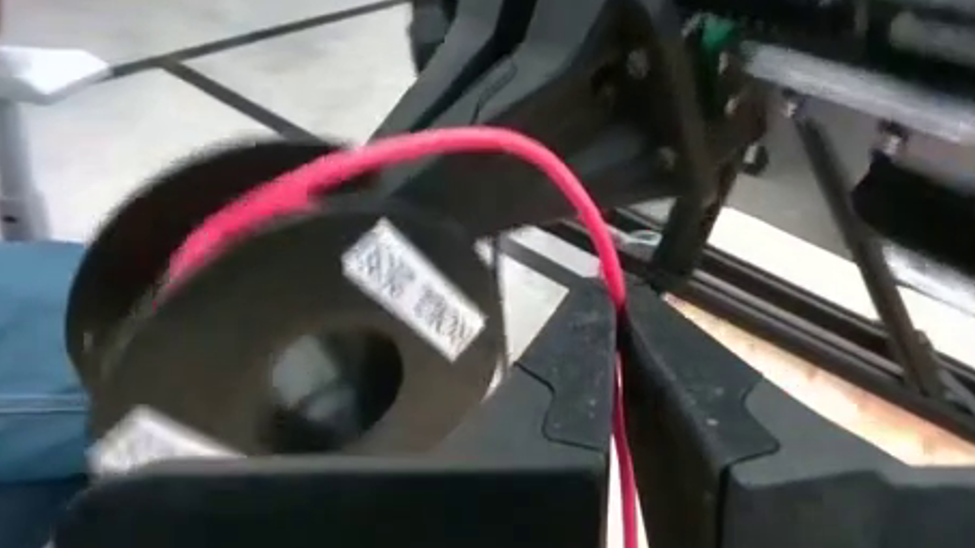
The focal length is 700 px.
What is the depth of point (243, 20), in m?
2.631
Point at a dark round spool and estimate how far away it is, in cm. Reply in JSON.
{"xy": [269, 308], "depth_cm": 10.5}
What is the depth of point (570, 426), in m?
0.063
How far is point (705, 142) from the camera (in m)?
0.145
